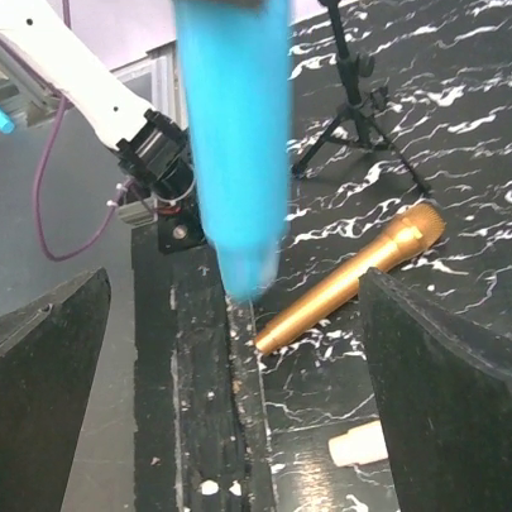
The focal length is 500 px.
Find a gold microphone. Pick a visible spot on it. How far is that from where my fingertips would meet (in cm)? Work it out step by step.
Where the fingertips would meet: at (232, 279), depth: about 14.9 cm
Gold microphone: at (415, 230), depth: about 50.4 cm
Forward = object depth - fingertip depth = 50.4 - 14.9 = 35.5 cm
Right of the fingertips: about 18.3 cm
Down from the fingertips: about -0.2 cm
Total distance = sqrt(forward^2 + right^2 + down^2) = sqrt(35.5^2 + 18.3^2 + (-0.2)^2) = 39.9 cm
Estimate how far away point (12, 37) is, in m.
0.483
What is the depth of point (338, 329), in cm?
52.7
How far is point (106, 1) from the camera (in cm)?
78.8
